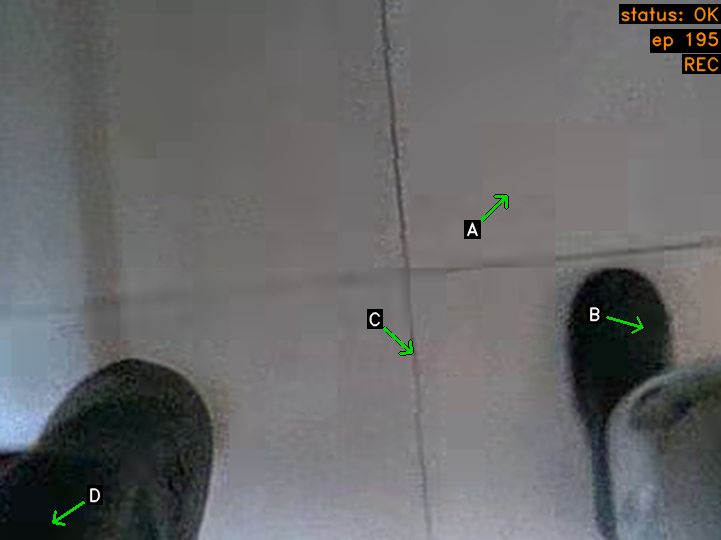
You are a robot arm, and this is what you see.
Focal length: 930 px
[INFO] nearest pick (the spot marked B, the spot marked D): The spot marked D
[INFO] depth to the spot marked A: 26.0in
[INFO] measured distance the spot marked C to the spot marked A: 5.2in
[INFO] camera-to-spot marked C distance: 26.5in
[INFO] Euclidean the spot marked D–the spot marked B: 23.3in
